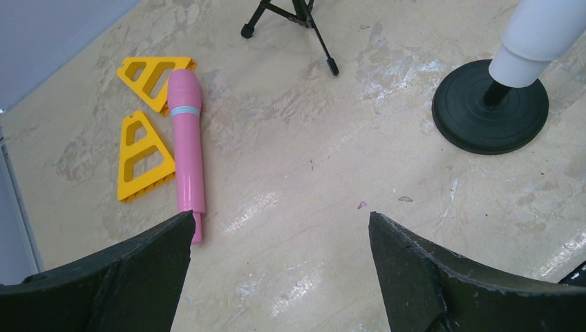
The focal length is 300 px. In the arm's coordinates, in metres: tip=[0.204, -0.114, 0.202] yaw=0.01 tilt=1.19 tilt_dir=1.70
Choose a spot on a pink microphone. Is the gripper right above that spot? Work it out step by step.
Pink microphone: at (186, 148)
Going straight down, the gripper lands at: (337, 246)
Error right in the image ≈ -0.179 m
Error up in the image ≈ 0.121 m
Image right, in the arm's axes = (cos(yaw), sin(yaw)) = (cos(0.01), sin(0.01)) = (1.000, 0.010)
Image up, in the arm's axes = (-sin(yaw), cos(yaw)) = (-0.010, 1.000)
Move = error right × image right + error up × image up = -0.179 × (1.000, 0.010) + 0.121 × (-0.010, 1.000) = (-0.180, 0.119) m
Target = tip + move = (0.204, -0.114) + (-0.180, 0.119) = (0.024, 0.005) m
Distance to move = √((-0.180)² + 0.119²) = 0.216 m
Lined up (within 0.02 m)? 0.216 ≥ 0.02, so no
